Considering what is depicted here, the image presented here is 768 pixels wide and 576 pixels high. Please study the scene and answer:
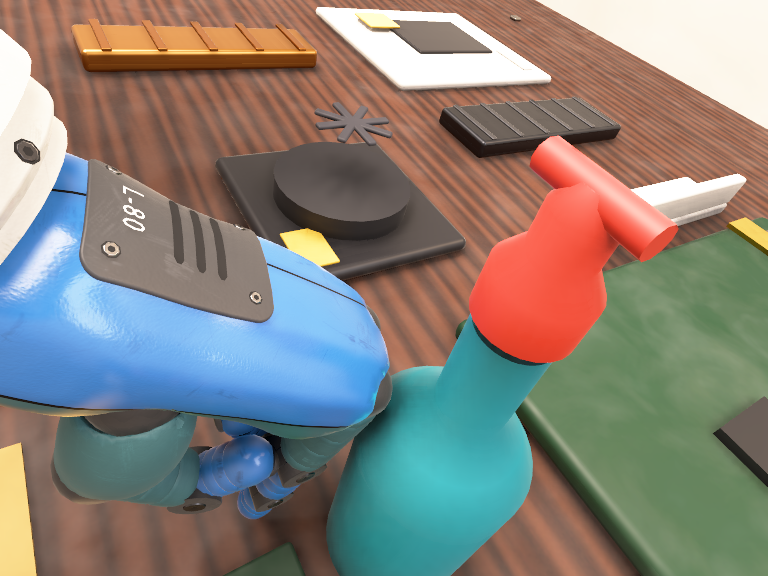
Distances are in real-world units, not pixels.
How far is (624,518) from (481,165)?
0.320 metres

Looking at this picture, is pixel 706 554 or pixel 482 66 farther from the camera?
pixel 482 66

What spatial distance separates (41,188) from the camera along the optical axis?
8.2cm

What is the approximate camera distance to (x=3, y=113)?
7.2cm

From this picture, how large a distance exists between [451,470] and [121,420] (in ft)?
0.267

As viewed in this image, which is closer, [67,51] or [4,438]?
[4,438]

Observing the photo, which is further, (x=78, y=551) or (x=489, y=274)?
(x=78, y=551)

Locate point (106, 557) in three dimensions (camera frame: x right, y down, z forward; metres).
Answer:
(-0.104, 0.101, 0.184)

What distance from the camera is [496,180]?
44.2 centimetres

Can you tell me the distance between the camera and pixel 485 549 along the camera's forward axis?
21.4 centimetres

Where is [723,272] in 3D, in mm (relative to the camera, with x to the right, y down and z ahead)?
(264, -12, 382)

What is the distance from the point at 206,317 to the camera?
10.0 centimetres

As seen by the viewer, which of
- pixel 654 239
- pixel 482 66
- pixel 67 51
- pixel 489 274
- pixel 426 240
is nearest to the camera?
pixel 654 239

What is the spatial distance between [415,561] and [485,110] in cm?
44.8

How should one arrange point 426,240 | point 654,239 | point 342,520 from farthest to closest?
point 426,240 > point 342,520 > point 654,239

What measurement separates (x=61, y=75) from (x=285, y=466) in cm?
42.3

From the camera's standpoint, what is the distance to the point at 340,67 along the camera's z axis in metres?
0.546

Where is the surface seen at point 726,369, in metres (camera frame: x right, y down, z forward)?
(0.212, 0.051, 0.304)

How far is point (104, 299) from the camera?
0.282 feet

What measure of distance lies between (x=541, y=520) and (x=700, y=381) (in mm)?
141

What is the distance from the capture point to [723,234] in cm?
42.5

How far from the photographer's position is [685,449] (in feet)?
0.835

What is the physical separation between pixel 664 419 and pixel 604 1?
124.9 cm
